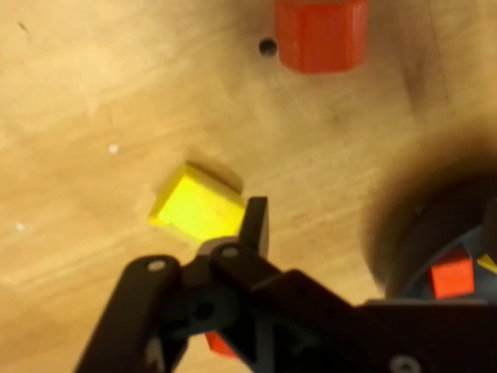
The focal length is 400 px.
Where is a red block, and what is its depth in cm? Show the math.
Location: (453, 269)
Opposite edges: (431, 278), (472, 269)
Size in the image = √((472 − 431)² + (278 − 269)²) = 42 px
Real size ≈ 2.8 cm
Depth = focal length × real size ÷ size in the image = 400 × 2.8 ÷ 42 = 26.7 cm
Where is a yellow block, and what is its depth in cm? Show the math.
Location: (198, 209)
Opposite edges: (186, 238), (214, 178)
Size in the image = √((214 − 186)² + (238 − 178)²) = 66 px
Real size ≈ 3.6 cm
Depth = focal length × real size ÷ size in the image = 400 × 3.6 ÷ 66 = 21.8 cm
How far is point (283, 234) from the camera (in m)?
0.267
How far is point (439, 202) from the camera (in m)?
0.234
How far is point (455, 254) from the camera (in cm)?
26.1
